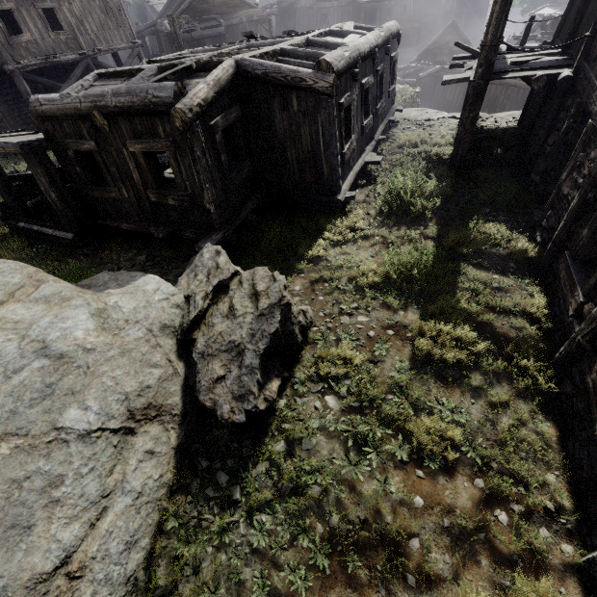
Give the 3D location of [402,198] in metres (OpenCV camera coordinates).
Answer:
(2.85, -2.74, 8.55)

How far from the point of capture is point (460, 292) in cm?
609

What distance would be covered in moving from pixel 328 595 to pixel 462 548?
4.93 ft

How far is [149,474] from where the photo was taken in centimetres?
383

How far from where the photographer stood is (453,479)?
3.77m

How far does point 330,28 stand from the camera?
1155 centimetres

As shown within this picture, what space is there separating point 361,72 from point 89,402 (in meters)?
10.4

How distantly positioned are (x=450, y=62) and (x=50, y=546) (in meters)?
39.9

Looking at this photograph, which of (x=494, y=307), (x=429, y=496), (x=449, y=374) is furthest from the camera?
(x=494, y=307)

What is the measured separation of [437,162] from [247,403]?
10.5 m

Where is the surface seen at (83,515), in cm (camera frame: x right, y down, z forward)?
(-230, 232, 325)

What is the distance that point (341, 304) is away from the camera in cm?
611

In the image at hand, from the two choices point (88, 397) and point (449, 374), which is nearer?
point (88, 397)

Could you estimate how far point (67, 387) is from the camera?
3.81m

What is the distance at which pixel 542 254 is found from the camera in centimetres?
642

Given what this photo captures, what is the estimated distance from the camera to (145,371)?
4.32 meters

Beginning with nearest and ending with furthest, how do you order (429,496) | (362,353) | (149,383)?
(429,496) → (149,383) → (362,353)

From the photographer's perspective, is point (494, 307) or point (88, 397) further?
point (494, 307)

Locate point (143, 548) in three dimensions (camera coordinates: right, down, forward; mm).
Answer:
(-1779, 2876, 3493)

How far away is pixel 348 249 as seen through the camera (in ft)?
24.7

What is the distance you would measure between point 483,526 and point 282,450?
244cm

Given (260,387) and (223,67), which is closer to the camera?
(260,387)

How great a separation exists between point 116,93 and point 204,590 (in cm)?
841
